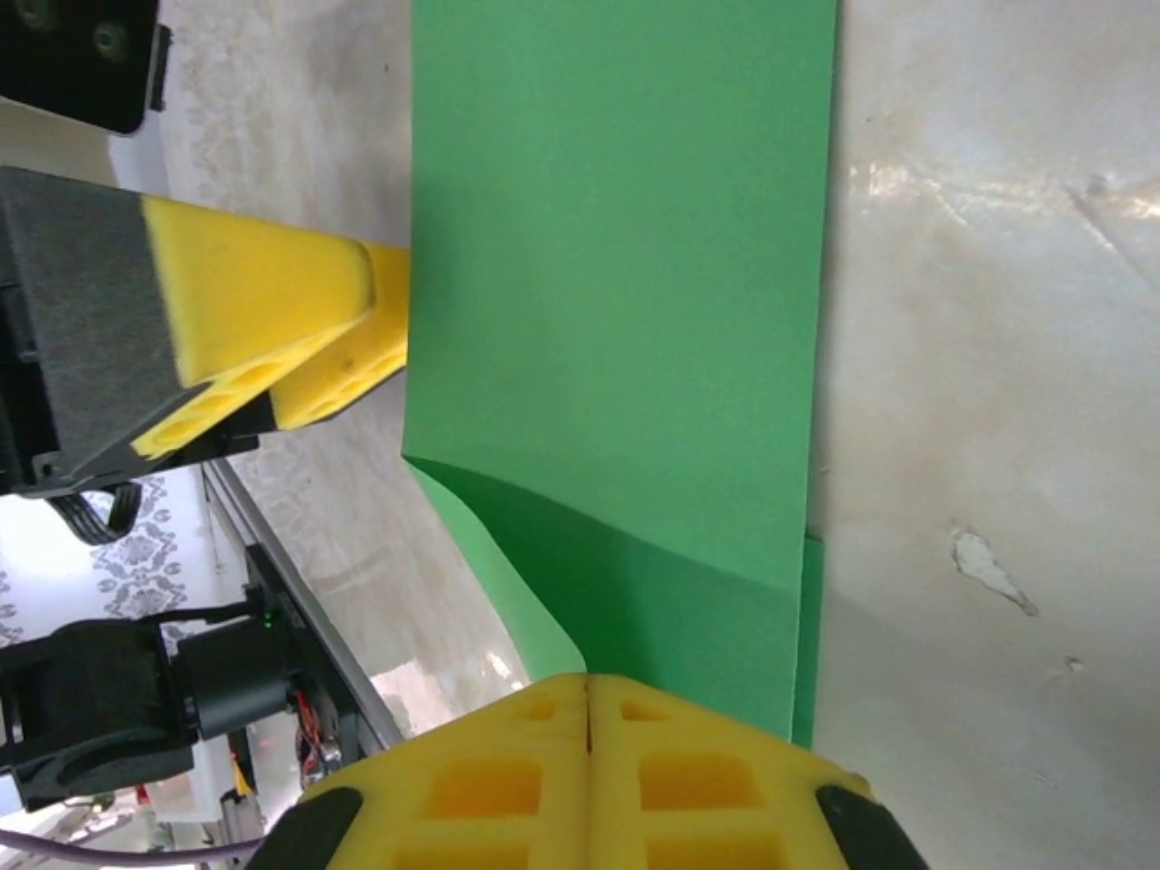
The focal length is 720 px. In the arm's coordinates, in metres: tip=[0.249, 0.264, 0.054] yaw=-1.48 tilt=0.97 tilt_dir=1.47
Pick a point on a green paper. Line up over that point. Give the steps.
Green paper: pixel (622, 154)
Going straight down, the gripper lands at: (782, 621)
Offset right in the picture ~ -0.039 m
Offset up in the picture ~ 0.073 m
Picture right, in the arm's axes = (cos(yaw), sin(yaw)) = (cos(-1.48), sin(-1.48)) = (0.091, -0.996)
Picture up, in the arm's axes = (-sin(yaw), cos(yaw)) = (0.996, 0.091)
Move = offset right * picture right + offset up * picture up = -0.039 * (0.091, -0.996) + 0.073 * (0.996, 0.091) = (0.069, 0.045) m
Goal = tip + move = (0.249, 0.264) + (0.069, 0.045) = (0.318, 0.309) m
Distance to move = sqrt(0.069**2 + 0.045**2) = 0.082 m
Lined up to begin with (within 0.02 m)? 0.082 >= 0.02, so no
